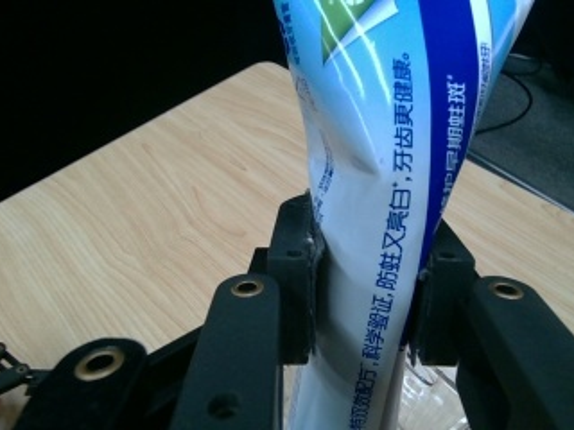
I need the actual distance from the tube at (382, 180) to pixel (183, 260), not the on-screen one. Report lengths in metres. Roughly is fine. Roughly 0.34 metres in a straight line.
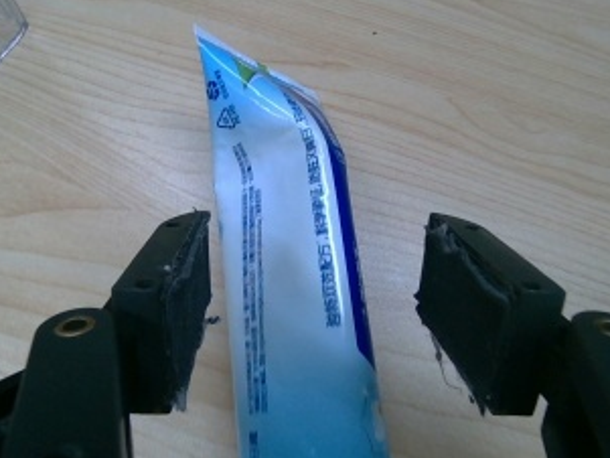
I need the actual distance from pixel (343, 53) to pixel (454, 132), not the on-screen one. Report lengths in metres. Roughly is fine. Roughly 0.06 metres in a straight line.
